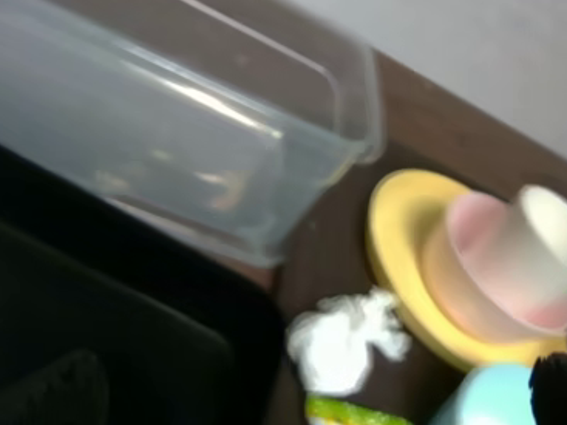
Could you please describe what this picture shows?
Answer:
A blurry close-up shows a clear plastic container, a large black object, a yellow dish holding pink and white cup-like items, a crumpled white item, and some green and light blue items on a dark brown surface.
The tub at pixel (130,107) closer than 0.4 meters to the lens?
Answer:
Yes
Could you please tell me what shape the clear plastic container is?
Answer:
It is roughly rectangular, with rounded corners.
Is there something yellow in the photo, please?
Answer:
Yes, there is.
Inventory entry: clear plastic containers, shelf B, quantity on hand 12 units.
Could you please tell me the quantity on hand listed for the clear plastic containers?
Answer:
12 units.
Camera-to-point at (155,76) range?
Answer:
0.228 meters
